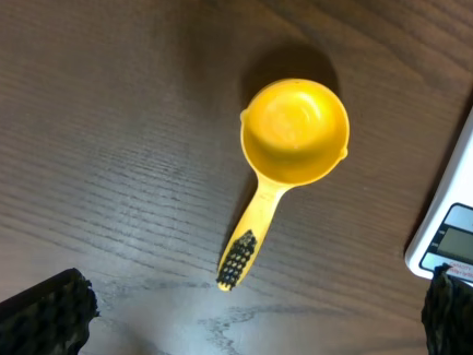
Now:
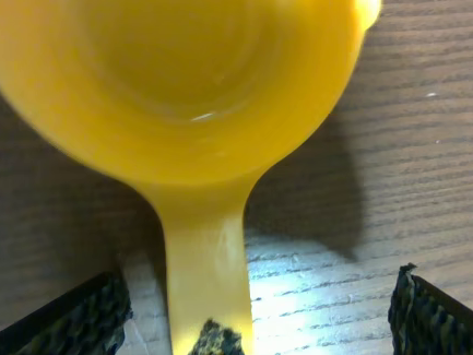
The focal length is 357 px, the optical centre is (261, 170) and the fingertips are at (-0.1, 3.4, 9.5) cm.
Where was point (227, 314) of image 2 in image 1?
[258, 230]
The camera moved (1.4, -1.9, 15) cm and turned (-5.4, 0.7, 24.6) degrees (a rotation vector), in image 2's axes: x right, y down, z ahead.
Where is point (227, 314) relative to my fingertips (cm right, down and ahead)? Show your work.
Same point in image 1: (258, 230)
Lens distortion: small
With the camera's turn undone = (258, 230) rotated by (5.4, -0.7, -24.6) degrees = (272, 194)
Shift in y = 194 - 314 = -120 px
Pixels from centre = 194 - 170 = 24 px
Depth = (focal length * move down - pixels from centre * move ahead) / shift = (357 * (-1.9) - 24 * 15) / (-120) = (-678.3 - 360) / (-120) = -1038.3 / (-120) = 8.7 cm
Right of the camera = (x - centre x) * depth / focal length = (227 - 261) * 8.7 / 357 = -0.8 cm
Down from the camera = (y - centre y) * depth / focal length = (314 - 170) * 8.7 / 357 = 3.5 cm
From the fingertips = (right, down, depth) - fingertips = (-0.8, 3.5, 8.7) - (-0.1, 3.4, 9.5) = (-0.7, 0.1, -0.8) cm
Between the fingers? yes
